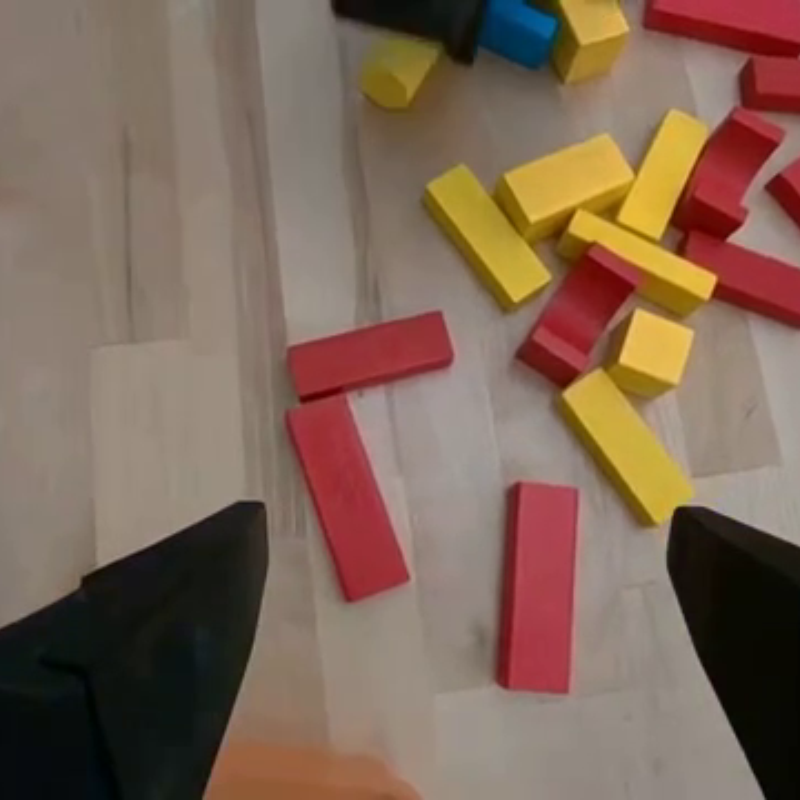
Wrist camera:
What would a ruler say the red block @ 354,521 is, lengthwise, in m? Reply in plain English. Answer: Measured end to end, the red block @ 354,521 is approximately 0.089 meters.
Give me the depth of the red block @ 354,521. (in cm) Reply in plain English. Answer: The estimated depth of the red block @ 354,521 from the camera is 32.0 centimeters.
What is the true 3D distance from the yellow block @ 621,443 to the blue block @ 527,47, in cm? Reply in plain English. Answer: In the real scene, the yellow block @ 621,443 and the blue block @ 527,47 are separated by 21.5 centimeters, point to point.
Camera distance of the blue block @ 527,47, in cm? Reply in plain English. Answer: The blue block @ 527,47 lies at roughly 38.0 centimeters from the camera.
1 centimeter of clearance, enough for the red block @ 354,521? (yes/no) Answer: no
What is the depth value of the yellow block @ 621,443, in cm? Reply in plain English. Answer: Along the camera's viewing axis, the yellow block @ 621,443 is 33.5 centimeters out.
